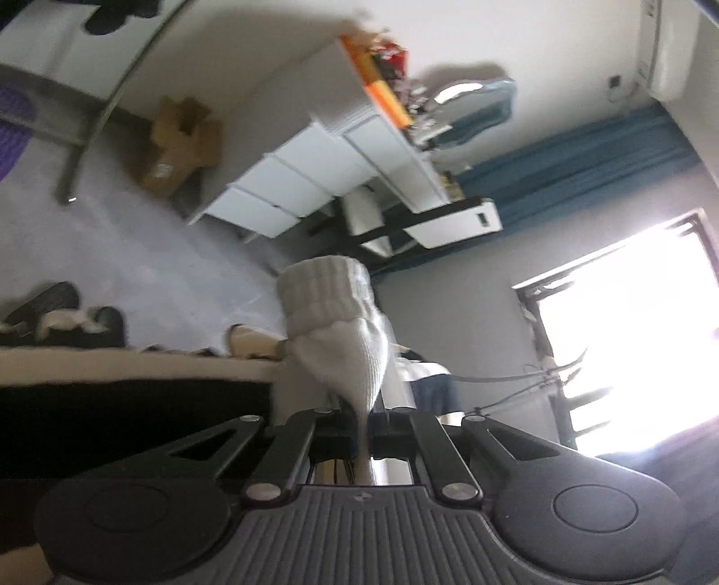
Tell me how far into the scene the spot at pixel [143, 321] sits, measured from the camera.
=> Looks like 80.1 cm.
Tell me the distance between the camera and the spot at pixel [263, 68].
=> Depth: 91.6 cm.
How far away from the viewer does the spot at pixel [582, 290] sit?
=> The camera is 164.8 cm from the spot at pixel [582, 290].
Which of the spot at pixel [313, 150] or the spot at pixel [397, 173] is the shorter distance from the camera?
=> The spot at pixel [313, 150], by the look of it.
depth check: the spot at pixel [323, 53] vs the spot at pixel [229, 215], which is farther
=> I'd go with the spot at pixel [229, 215].
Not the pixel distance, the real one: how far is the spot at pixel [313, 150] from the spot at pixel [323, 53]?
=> 37.5 cm or so.
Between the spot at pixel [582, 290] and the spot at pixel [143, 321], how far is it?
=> My estimate is 208.7 cm.
